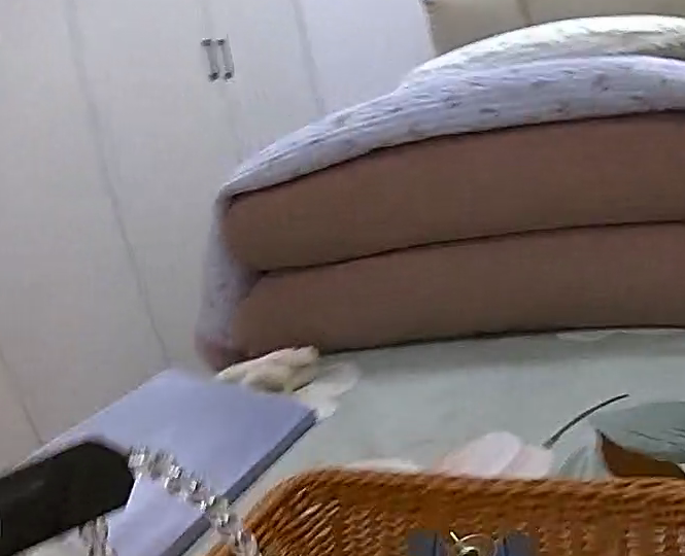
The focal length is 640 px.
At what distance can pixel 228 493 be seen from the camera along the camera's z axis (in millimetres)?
471

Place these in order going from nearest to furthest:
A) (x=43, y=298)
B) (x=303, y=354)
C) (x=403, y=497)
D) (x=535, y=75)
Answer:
1. (x=403, y=497)
2. (x=535, y=75)
3. (x=303, y=354)
4. (x=43, y=298)

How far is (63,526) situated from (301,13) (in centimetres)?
219.5

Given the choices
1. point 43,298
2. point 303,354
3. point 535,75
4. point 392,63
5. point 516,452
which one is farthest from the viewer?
point 392,63

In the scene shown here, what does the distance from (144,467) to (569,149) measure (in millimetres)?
545

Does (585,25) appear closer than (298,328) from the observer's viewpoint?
No

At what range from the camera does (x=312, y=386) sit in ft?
2.188

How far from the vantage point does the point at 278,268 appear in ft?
2.570

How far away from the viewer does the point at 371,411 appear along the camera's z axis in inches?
22.36

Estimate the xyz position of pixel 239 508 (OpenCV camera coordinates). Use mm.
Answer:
(-83, 171, 459)

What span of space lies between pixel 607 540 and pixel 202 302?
69.5 cm

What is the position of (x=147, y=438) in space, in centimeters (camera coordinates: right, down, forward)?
(-17.5, 13.2, 52.7)

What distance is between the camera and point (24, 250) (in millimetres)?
1211

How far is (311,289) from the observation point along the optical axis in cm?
74.6

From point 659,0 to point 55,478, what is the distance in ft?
5.482

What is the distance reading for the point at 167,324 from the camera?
1.521m

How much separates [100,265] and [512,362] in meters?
1.073

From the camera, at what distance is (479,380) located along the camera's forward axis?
566mm

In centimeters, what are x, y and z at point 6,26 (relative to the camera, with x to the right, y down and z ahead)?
(-75.5, -57.3, 117.9)

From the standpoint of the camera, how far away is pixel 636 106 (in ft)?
1.827

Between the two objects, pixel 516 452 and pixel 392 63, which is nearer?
pixel 516 452

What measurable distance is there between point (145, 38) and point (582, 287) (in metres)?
1.364
